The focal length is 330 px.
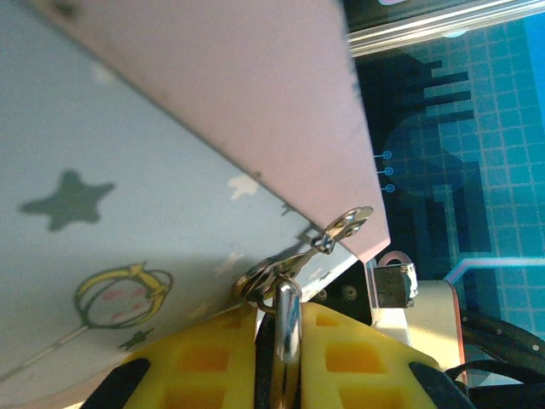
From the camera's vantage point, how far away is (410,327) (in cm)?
43.6

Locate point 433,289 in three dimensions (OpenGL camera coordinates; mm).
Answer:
(219, -116, -448)

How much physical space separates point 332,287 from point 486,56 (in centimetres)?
71.0

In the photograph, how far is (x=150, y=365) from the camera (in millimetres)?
61

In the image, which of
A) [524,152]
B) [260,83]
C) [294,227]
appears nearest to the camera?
[260,83]

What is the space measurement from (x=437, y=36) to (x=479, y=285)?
0.52m

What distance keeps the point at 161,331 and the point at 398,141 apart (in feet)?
2.33

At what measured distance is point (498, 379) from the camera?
0.54 metres

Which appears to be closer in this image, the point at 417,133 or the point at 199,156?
the point at 199,156

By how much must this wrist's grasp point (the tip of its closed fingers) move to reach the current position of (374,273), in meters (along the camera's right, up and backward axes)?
(0.056, -0.004, -0.093)

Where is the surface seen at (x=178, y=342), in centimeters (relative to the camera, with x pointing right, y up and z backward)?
(-2.0, -2.9, -6.9)

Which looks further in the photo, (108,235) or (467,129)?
(467,129)

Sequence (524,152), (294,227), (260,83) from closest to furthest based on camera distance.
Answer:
(260,83), (294,227), (524,152)

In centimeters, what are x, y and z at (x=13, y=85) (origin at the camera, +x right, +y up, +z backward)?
(-2.2, 1.0, -2.8)

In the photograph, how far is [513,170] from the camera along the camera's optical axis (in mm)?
607

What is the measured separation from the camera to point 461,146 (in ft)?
2.13

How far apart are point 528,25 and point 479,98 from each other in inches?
6.58

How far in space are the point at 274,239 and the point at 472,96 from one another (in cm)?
75.0

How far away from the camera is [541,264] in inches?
22.18

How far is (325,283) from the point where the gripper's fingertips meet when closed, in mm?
36

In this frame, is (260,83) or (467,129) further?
(467,129)

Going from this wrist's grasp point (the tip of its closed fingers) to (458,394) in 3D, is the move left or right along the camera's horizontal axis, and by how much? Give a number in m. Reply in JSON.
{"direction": "right", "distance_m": 0.029}

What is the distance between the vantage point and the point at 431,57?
0.70 m

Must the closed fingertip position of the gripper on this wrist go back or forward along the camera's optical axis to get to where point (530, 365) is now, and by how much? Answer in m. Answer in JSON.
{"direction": "forward", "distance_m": 0.354}

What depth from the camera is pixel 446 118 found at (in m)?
0.67

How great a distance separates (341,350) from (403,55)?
799 millimetres

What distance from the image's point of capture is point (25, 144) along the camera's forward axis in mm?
31
